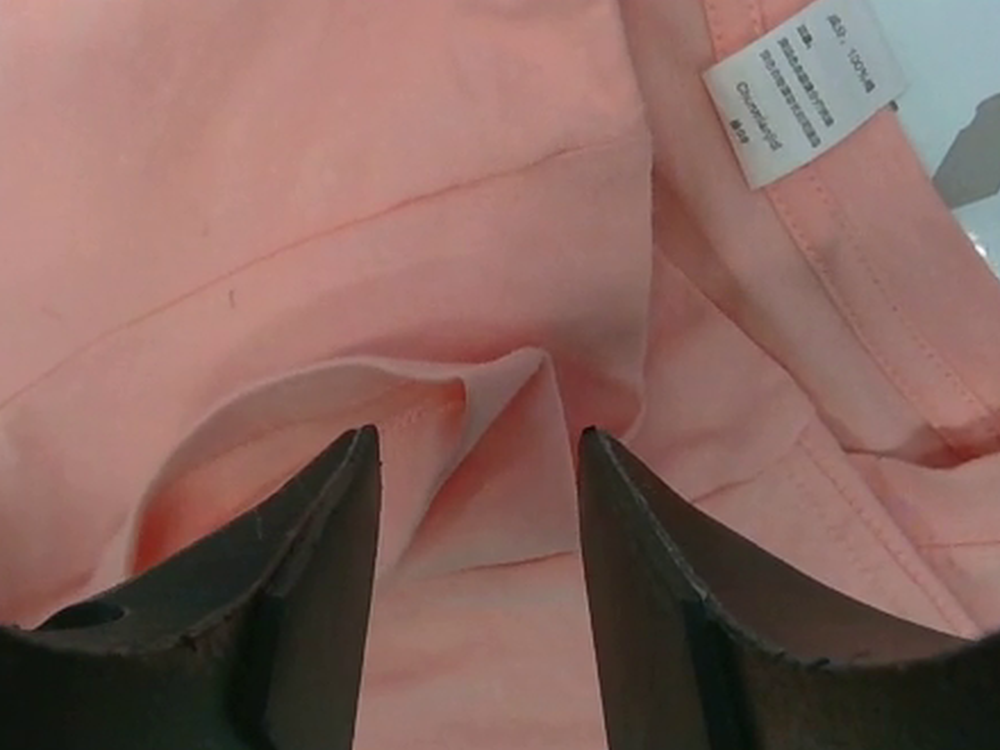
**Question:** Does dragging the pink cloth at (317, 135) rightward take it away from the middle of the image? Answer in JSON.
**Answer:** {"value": "no"}

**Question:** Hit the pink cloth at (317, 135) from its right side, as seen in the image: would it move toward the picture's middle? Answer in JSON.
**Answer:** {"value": "no"}

